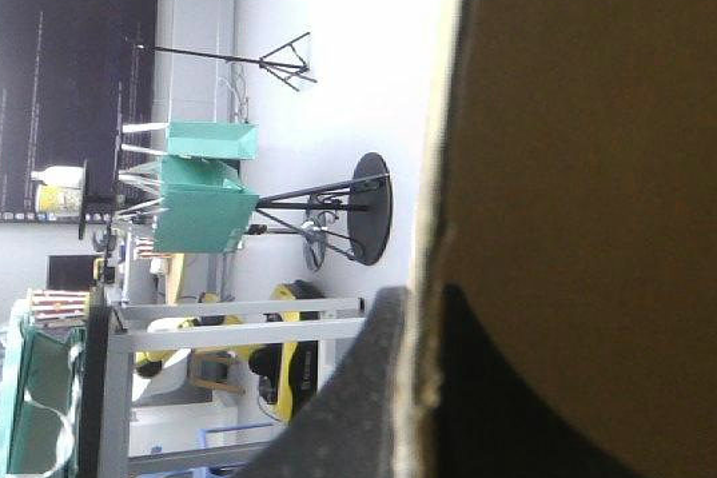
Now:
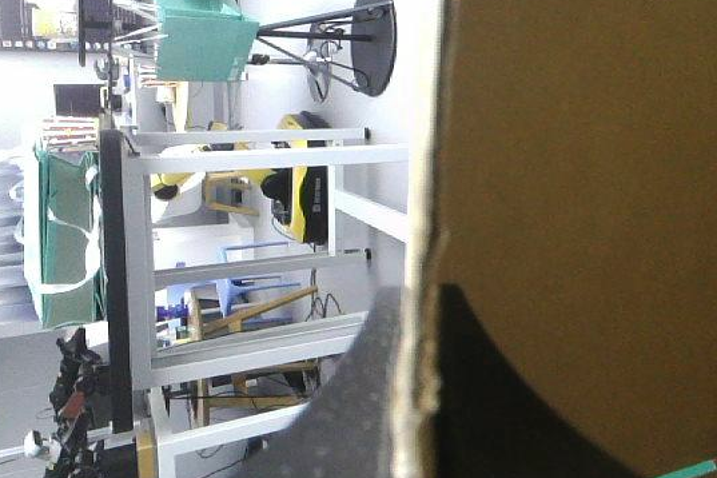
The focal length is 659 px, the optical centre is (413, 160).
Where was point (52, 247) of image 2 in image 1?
[24, 432]
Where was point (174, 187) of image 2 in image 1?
[158, 363]
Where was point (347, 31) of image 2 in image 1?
[344, 201]
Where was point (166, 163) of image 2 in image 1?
[153, 339]
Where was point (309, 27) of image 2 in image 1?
[307, 198]
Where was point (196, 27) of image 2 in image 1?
[197, 200]
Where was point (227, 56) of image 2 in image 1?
[225, 228]
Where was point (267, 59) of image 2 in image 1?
[264, 229]
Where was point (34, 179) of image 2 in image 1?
[15, 357]
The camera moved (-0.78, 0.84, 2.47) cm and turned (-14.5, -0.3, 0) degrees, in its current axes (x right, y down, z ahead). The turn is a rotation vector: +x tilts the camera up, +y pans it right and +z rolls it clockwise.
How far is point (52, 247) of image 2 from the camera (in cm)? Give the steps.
Match in image 1: (24, 432)
Lens distortion: small
Without the rotation = (24, 432) rotated by (14.5, 0.3, 0) degrees = (54, 251)
Disparity in y = 251 - 247 = 4 px, too small to triangulate
Depth by eye ~ 159.7 cm
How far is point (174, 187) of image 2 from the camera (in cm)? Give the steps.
Match in image 1: (158, 363)
Lens distortion: small
Without the rotation = (158, 363) rotated by (14.5, 0.3, 0) degrees = (173, 190)
Disparity in y = 190 - 187 = 3 px, too small to triangulate
Depth by eye ~ 306.6 cm
